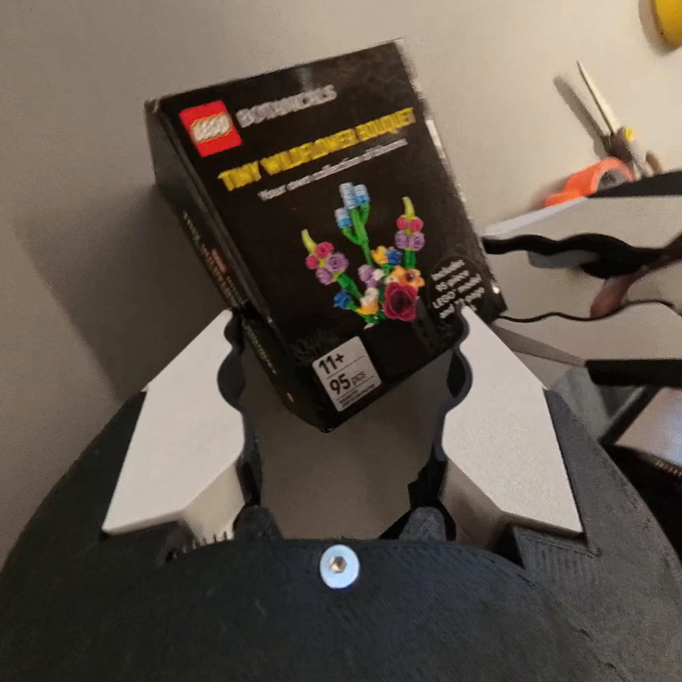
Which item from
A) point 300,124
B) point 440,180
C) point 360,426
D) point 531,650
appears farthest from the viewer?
point 360,426

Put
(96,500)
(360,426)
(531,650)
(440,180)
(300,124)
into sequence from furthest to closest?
(360,426), (440,180), (300,124), (96,500), (531,650)

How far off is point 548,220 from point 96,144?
216 millimetres

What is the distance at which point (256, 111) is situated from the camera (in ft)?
0.393

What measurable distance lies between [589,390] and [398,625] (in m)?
2.002

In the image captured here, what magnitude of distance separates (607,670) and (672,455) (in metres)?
2.581

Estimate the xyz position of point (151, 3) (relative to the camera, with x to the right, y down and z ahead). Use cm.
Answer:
(-9.2, -16.6, 16.2)

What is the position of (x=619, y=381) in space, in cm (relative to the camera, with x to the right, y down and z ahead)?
(12.8, 1.8, 15.0)

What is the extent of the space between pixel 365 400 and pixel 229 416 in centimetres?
7.0

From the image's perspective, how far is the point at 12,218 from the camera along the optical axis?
0.459 ft

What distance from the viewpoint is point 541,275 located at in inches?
11.50

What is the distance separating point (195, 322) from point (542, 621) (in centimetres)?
16.8

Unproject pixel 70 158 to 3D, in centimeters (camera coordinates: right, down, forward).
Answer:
(-11.9, -8.1, 14.8)

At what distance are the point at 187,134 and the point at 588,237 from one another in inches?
6.98

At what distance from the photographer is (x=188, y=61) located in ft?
0.554

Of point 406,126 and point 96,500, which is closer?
point 96,500

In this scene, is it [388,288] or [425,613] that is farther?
[388,288]

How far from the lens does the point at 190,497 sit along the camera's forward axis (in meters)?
0.065

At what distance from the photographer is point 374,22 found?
21.8 cm

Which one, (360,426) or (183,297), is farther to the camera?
(360,426)

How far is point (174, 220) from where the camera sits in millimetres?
166

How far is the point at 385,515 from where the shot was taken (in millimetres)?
216

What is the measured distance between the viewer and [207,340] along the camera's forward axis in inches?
4.31
